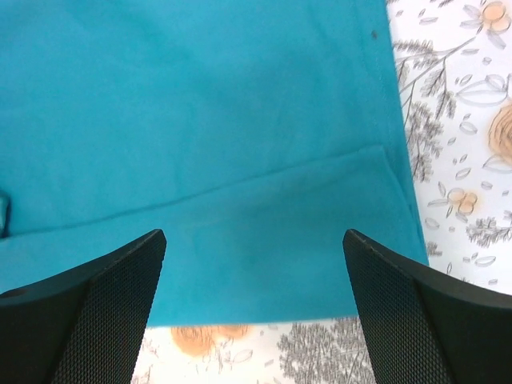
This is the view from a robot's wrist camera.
Fingertips to the teal cloth @ (234, 126), what's the distance? 0.110 m
